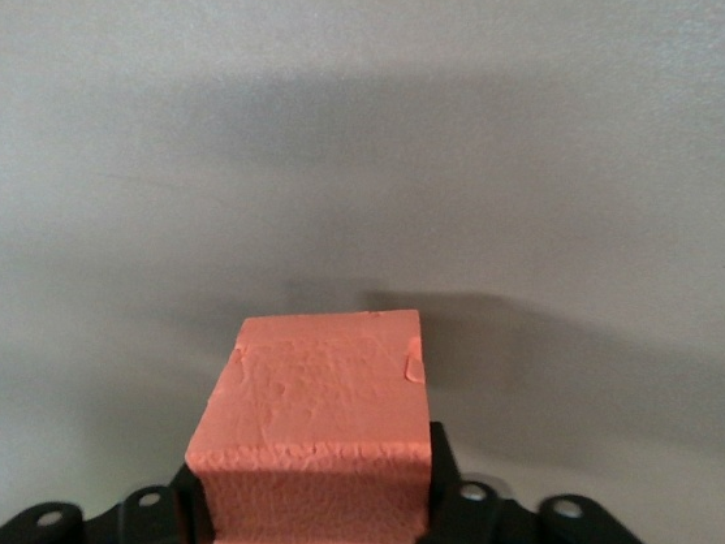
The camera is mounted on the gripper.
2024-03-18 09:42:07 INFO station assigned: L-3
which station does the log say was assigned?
the log says station L-3 was assigned.
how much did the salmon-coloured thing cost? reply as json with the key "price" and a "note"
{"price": null, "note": "can't tell the price from a photo"}
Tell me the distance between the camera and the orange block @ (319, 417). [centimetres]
12.8
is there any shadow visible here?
yes, there's a dark shadow visible.
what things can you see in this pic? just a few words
orange block, black gripper fingers, grey surface
